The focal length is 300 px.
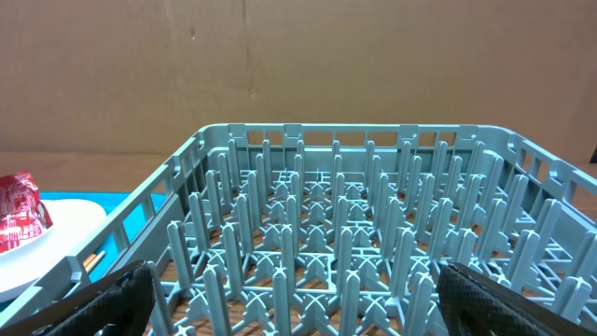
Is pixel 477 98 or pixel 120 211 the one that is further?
pixel 477 98

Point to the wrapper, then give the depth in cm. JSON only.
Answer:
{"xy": [20, 210], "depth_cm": 36.3}

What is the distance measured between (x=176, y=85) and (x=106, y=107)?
6.76 inches

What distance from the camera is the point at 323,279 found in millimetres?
315

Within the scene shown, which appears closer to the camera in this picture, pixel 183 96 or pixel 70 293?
pixel 70 293

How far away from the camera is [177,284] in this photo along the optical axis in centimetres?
30.3

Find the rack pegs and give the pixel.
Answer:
[354, 232]

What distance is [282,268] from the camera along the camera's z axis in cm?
31.3

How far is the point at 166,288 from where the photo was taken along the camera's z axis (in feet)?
1.011

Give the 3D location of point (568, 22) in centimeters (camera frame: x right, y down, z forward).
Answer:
(45.4, -23.9, 50.0)

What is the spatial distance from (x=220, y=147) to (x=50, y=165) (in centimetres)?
39.6

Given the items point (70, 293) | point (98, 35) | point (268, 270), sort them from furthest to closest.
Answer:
point (98, 35) > point (268, 270) > point (70, 293)

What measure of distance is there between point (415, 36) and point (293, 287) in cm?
46.8

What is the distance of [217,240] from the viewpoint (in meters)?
0.390

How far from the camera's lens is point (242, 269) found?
0.995ft

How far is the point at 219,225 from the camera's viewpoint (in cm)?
40.9

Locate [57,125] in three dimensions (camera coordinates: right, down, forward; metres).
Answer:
(-0.530, -0.091, 0.665)

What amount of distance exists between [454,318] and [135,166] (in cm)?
65.0

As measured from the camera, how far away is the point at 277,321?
0.243 m
